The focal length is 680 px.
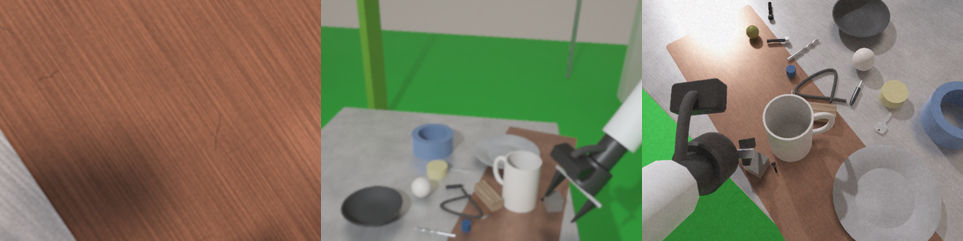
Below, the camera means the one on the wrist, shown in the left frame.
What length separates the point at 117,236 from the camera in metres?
0.148

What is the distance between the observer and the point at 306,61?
6.12 inches

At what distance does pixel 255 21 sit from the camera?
155 mm

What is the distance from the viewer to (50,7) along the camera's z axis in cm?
15.2

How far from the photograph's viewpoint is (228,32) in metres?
0.155

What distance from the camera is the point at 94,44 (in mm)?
152

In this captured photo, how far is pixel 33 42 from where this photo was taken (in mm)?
151
